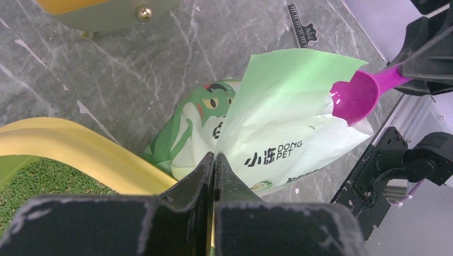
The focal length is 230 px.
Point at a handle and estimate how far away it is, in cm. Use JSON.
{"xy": [389, 79], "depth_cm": 24.7}
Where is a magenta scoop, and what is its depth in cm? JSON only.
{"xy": [356, 94], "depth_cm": 24.6}
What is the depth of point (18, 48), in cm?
31.5
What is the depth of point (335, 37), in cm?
53.7
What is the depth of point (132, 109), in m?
0.356
